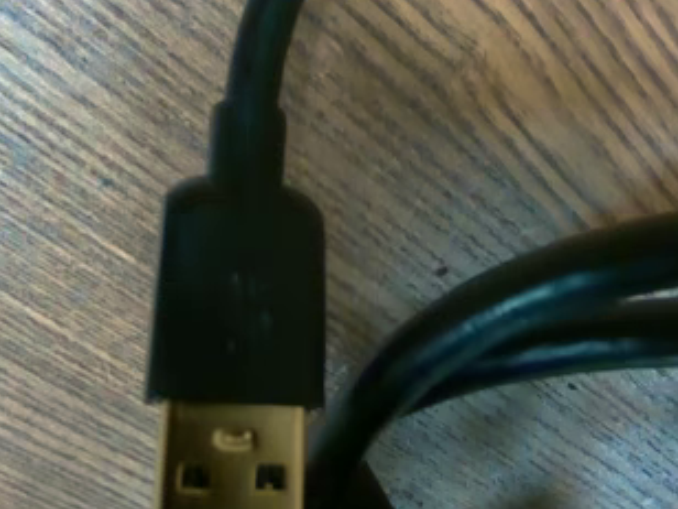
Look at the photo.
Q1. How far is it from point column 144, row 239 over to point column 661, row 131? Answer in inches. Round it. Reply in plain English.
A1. Straight-line distance, point column 144, row 239 to point column 661, row 131: 3 in.

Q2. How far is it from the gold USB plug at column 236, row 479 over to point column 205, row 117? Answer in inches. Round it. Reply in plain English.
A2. Straight-line distance, the gold USB plug at column 236, row 479 to point column 205, row 117: 2 in.

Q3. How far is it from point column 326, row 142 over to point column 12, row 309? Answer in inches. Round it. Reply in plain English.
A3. Straight-line distance, point column 326, row 142 to point column 12, row 309: 2 in.

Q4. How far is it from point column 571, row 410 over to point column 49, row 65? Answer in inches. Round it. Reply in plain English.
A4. Straight-line distance, point column 571, row 410 to point column 49, row 65: 4 in.

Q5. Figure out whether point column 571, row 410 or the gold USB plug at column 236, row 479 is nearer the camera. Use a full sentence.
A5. Between the gold USB plug at column 236, row 479 and point column 571, row 410, the lens is nearest to the gold USB plug at column 236, row 479.

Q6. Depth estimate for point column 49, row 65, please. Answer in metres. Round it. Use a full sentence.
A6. The estimated depth of point column 49, row 65 from the camera is 0.09 m.

